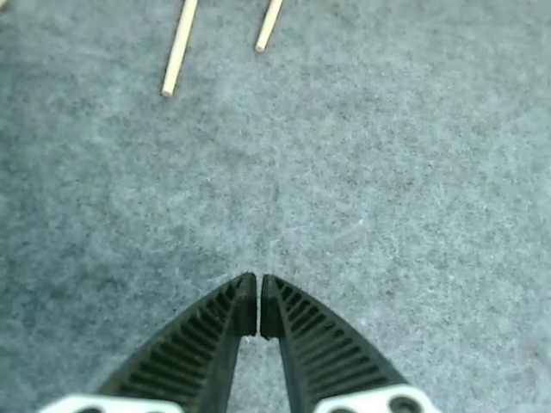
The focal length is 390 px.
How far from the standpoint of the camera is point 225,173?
0.19 metres

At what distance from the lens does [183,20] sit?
0.735 ft

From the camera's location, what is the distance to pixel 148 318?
159mm

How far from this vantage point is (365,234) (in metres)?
0.19

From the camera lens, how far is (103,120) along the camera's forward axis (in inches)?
7.60

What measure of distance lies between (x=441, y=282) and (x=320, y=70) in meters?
0.14

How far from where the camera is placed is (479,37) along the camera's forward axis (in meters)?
0.27

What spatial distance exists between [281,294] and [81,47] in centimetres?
17.8

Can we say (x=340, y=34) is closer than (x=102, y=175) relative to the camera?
No

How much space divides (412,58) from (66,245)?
0.22m

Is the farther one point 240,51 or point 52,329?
point 240,51

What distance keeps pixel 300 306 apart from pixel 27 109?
0.17 m

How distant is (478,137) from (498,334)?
111mm

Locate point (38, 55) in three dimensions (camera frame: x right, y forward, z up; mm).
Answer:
(-129, 200, 78)

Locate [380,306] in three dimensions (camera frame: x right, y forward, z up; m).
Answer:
(0.042, 0.178, -0.046)

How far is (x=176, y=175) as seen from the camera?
0.617 ft

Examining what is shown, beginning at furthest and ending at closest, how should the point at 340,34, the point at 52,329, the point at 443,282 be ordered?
1. the point at 340,34
2. the point at 443,282
3. the point at 52,329

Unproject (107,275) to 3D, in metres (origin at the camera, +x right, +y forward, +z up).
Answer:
(-0.076, 0.164, -0.029)

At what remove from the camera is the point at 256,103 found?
213 mm

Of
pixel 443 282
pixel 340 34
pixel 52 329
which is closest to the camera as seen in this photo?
pixel 52 329

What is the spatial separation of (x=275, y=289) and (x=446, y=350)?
4.00 inches

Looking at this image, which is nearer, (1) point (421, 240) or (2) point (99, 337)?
(2) point (99, 337)

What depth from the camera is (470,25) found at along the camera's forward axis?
27.0cm
